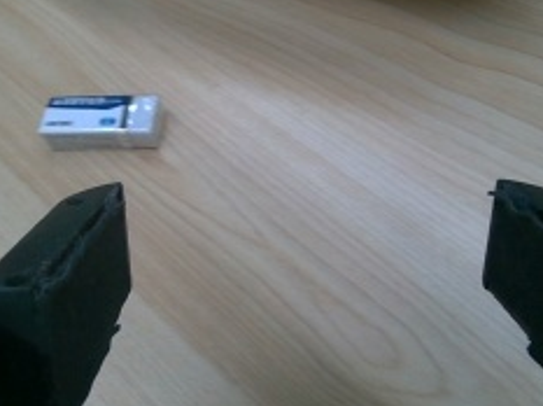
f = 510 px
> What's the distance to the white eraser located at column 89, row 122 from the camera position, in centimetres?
18.4 centimetres
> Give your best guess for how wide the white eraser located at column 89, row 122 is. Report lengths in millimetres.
19 millimetres
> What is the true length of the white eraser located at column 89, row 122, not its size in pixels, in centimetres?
4.5 centimetres
